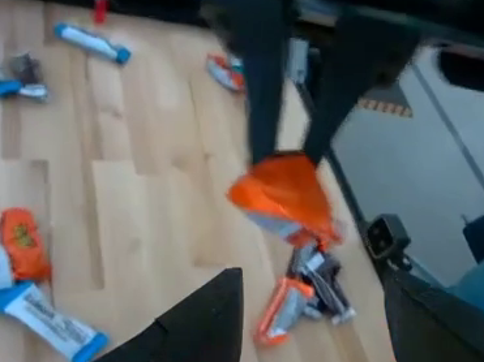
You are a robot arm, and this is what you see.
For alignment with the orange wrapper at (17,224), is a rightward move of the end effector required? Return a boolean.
false
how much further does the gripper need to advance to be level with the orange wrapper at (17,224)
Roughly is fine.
0.26m from the fingertips.
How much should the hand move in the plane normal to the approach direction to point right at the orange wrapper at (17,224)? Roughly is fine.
You'd move 0.25m to the left and 0.08m down.
